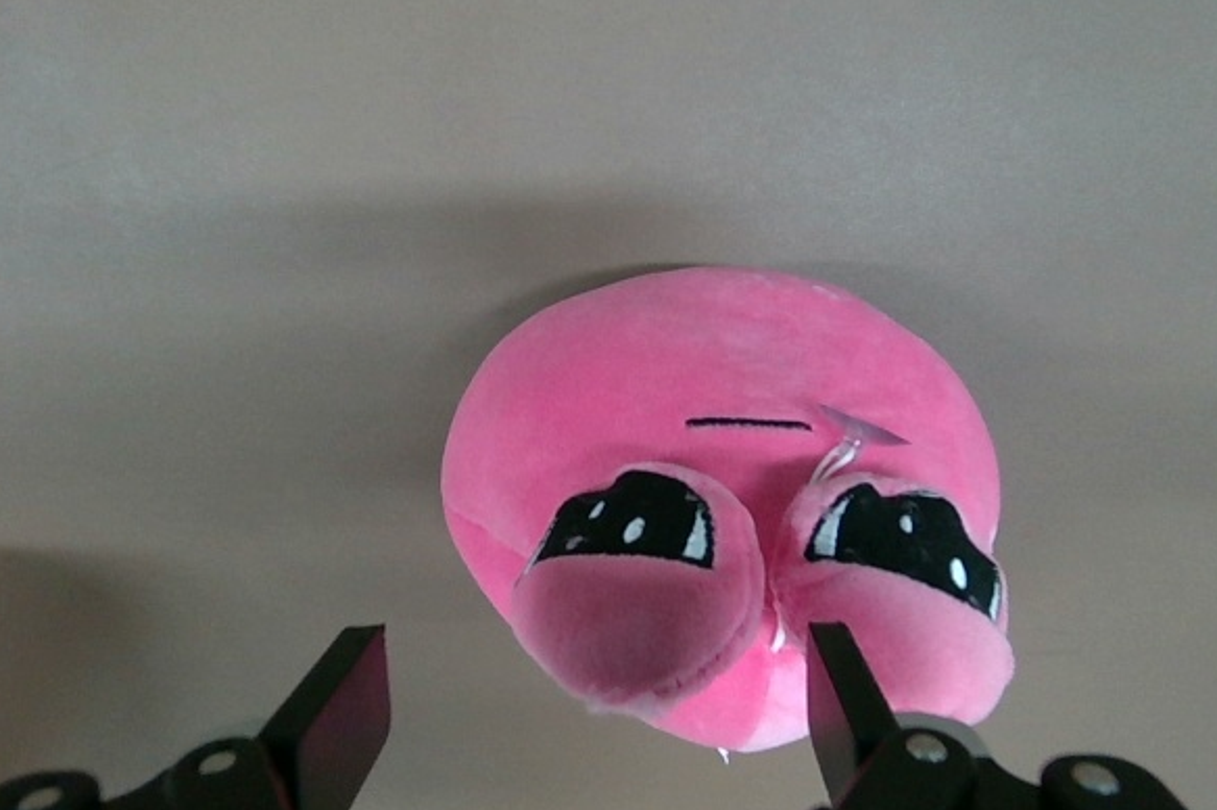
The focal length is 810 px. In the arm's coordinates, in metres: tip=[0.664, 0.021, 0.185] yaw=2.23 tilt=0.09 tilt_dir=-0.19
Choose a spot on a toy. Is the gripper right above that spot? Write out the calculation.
Toy: at (702, 462)
Where the gripper would land: (596, 643)
Error right in the picture: about 0.021 m
Error up in the picture: about 0.022 m
Picture right, in the arm's axes = (cos(yaw), sin(yaw)) = (cos(2.23), sin(2.23)) = (-0.612, 0.790)
Picture up, in the arm's axes = (-sin(yaw), cos(yaw)) = (-0.790, -0.612)
Move = error right * picture right + error up * picture up = 0.021 * (-0.612, 0.790) + 0.022 * (-0.790, -0.612) = (-0.030, 0.003) m
Target = tip + move = (0.664, 0.021) + (-0.030, 0.003) = (0.634, 0.024) m
Length of the move = sqrt((-0.030)^2 + 0.003^2) = 0.030 m
Lined up (within 0.02 m)? 0.030 >= 0.02, so no
